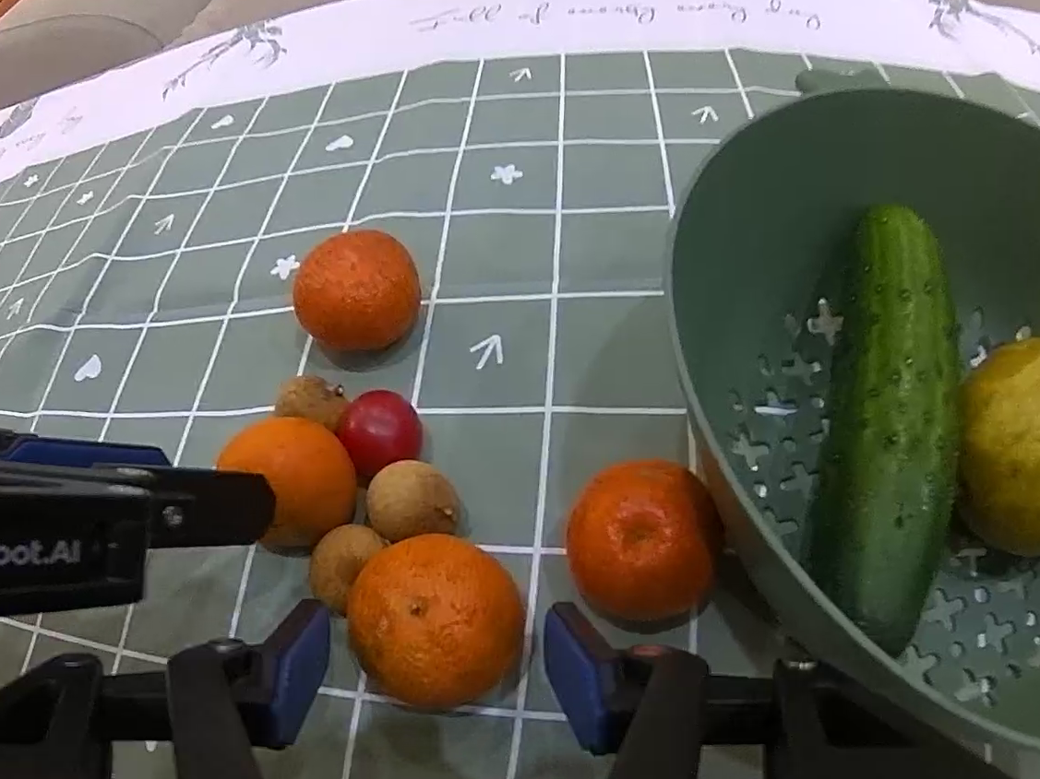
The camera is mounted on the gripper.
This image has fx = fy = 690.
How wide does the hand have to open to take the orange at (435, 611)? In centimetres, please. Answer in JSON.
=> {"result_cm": 4.5}
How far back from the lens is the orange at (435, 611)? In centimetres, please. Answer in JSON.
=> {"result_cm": 16.7}
